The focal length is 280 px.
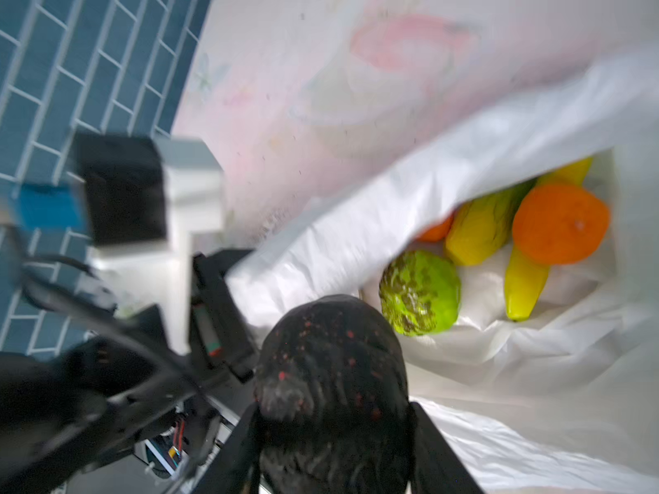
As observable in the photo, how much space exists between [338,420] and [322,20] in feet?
1.78

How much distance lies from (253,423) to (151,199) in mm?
75

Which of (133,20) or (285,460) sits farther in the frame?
(133,20)

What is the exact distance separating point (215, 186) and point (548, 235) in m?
0.25

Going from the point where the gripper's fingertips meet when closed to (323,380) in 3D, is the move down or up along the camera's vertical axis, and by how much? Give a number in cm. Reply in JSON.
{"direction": "up", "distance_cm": 2.0}

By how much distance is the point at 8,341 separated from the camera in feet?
1.58

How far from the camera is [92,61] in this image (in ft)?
1.67

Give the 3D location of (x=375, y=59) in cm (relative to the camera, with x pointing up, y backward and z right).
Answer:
(24.5, -39.8, 6.5)

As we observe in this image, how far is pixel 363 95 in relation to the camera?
39.5 centimetres

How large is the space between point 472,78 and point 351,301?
35.3 centimetres

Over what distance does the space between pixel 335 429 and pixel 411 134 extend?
34.7 cm

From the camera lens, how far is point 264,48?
510 millimetres

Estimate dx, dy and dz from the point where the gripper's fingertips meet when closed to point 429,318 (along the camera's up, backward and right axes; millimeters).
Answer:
(-5, -150, 89)

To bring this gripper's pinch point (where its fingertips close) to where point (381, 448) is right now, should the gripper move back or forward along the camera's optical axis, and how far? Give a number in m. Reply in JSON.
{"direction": "back", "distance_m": 0.024}

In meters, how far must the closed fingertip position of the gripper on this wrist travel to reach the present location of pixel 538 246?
0.22

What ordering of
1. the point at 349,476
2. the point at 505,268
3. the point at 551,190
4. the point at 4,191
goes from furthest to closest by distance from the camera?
1. the point at 4,191
2. the point at 505,268
3. the point at 551,190
4. the point at 349,476

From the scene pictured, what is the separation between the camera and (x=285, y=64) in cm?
47.7

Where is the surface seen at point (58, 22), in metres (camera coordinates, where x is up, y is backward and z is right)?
(0.341, -0.467, -0.440)

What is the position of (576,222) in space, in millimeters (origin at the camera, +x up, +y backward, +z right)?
(17, -212, 190)

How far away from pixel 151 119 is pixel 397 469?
2.417 feet

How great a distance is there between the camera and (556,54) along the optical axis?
0.30m

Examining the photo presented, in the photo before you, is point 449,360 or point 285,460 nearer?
point 285,460

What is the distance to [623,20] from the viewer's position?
27.7 cm

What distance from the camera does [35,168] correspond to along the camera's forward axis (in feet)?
1.55

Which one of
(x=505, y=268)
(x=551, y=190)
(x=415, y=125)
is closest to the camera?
(x=551, y=190)

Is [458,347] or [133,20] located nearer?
[458,347]

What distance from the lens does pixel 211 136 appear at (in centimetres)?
53.2
